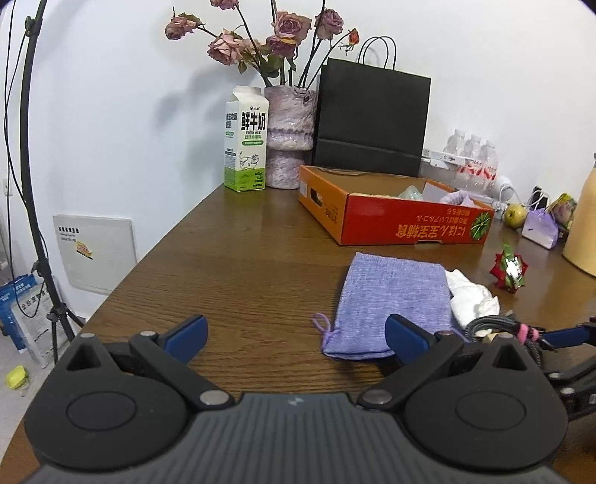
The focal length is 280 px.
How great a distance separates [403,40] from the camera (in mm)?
563

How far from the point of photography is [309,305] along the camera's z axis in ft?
0.823

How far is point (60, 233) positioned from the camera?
0.808 m

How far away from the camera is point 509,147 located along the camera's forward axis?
2.181 ft

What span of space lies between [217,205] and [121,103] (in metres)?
0.551

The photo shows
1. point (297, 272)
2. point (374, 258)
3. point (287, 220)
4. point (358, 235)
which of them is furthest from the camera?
point (287, 220)

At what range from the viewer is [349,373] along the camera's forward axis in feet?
0.590

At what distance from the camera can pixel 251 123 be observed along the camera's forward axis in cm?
53.8

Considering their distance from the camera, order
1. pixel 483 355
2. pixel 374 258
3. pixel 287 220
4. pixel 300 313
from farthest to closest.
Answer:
1. pixel 287 220
2. pixel 374 258
3. pixel 300 313
4. pixel 483 355

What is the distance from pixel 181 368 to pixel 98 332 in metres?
0.173

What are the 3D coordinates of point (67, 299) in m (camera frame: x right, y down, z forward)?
(-1.073, 0.241, 0.955)

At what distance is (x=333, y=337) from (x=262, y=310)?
2.79 inches

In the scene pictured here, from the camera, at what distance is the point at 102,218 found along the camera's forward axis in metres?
0.786

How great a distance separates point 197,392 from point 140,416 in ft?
0.056

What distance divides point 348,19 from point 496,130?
1.815ft

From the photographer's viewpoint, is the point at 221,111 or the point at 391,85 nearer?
the point at 391,85

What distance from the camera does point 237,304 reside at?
24.3 cm

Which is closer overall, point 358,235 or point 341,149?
point 358,235

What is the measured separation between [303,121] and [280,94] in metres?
0.081

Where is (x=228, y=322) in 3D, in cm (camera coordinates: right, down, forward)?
(-5.6, 6.2, 21.9)

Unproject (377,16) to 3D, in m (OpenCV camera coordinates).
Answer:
(0.220, -0.630, 0.535)

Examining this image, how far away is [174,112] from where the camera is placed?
0.664 m

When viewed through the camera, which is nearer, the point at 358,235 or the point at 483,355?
the point at 483,355
